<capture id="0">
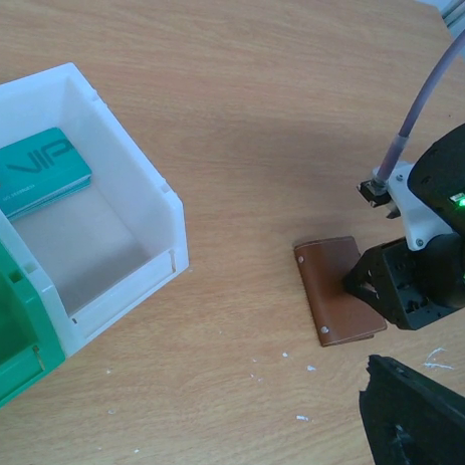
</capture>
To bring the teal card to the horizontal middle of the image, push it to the right.
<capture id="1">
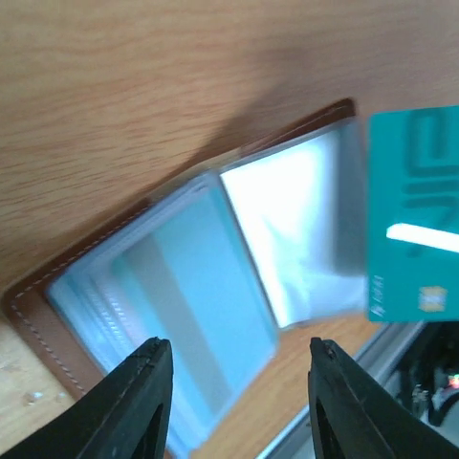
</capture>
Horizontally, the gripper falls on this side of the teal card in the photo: left
